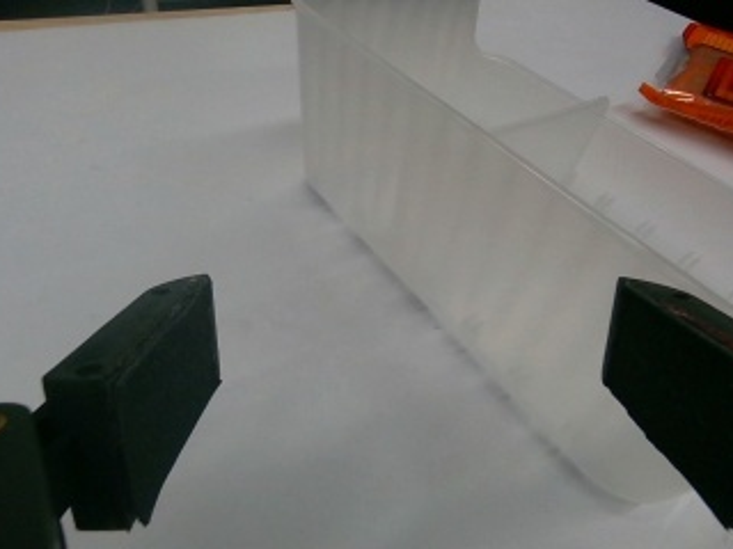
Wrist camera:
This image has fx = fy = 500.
Is the surface at (663, 168) farther from the camera than the surface at (383, 177), or is it the other way around?
=> The surface at (663, 168)
Is the surface at (376, 513) farther from the camera than the surface at (88, 456), or is it the other way around?
=> The surface at (376, 513)
Is the surface at (617, 181) farther from the camera than the surface at (431, 193), or is it the other way around?
=> The surface at (617, 181)
What is the depth value of the surface at (406, 298)?
=> 8.6 in
Measure the straight-line distance from the surface at (383, 177) to the surface at (88, 456).
=> 6.0 in
Estimate the distance that separates the surface at (406, 298) and the surface at (617, 181).
=> 5.3 in
